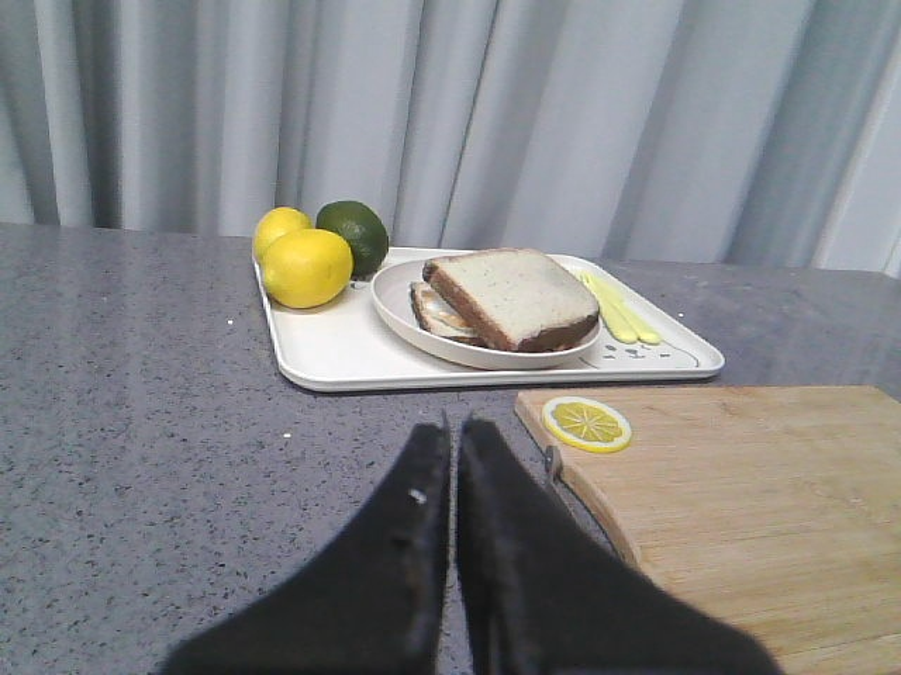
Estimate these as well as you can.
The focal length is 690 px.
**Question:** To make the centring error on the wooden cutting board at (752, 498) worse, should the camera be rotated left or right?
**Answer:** left

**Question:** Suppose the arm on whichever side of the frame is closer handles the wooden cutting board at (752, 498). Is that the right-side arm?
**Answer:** yes

